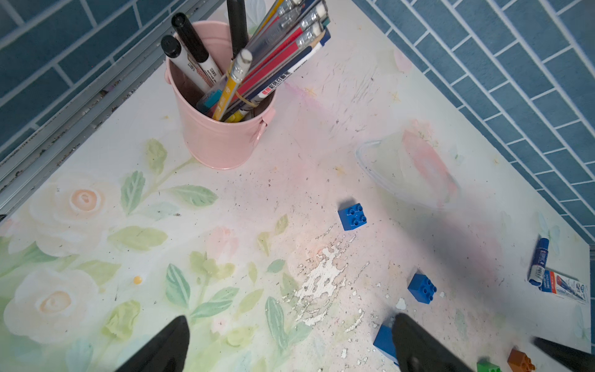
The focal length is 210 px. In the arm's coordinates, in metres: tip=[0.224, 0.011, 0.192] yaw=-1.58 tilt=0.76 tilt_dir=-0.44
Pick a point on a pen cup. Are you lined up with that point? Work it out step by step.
Pen cup: pixel (222, 143)
Going straight down, the gripper lands at: (236, 271)
Gap right in the picture ≈ -0.031 m
Gap up in the picture ≈ 0.125 m
Picture right, in the arm's axes = (cos(yaw), sin(yaw)) = (cos(-1.58), sin(-1.58)) = (-0.009, -1.000)
Picture up, in the arm's axes = (-sin(yaw), cos(yaw)) = (1.000, -0.009)
Move = gap right * picture right + gap up * picture up = -0.031 * (-0.009, -1.000) + 0.125 * (1.000, -0.009) = (0.125, 0.030) m
New position = tip + move = (0.224, 0.011) + (0.125, 0.030) = (0.349, 0.041) m
Length of the move = sqrt(0.125^2 + 0.030^2) = 0.129 m
Lined up (within 0.02 m)? 0.129 >= 0.02, so no
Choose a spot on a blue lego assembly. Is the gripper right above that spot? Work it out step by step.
Blue lego assembly: pixel (352, 216)
Going straight down, the gripper lands at: (236, 271)
Gap right in the picture ≈ 0.165 m
Gap up in the picture ≈ 0.071 m
Picture right, in the arm's axes = (cos(yaw), sin(yaw)) = (cos(-1.58), sin(-1.58)) = (-0.009, -1.000)
Picture up, in the arm's axes = (-sin(yaw), cos(yaw)) = (1.000, -0.009)
Move = gap right * picture right + gap up * picture up = 0.165 * (-0.009, -1.000) + 0.071 * (1.000, -0.009) = (0.070, -0.166) m
New position = tip + move = (0.224, 0.011) + (0.070, -0.166) = (0.294, -0.155) m
Length of the move = sqrt(0.070^2 + (-0.166)^2) = 0.180 m
Lined up (within 0.02 m)? 0.180 >= 0.02, so no
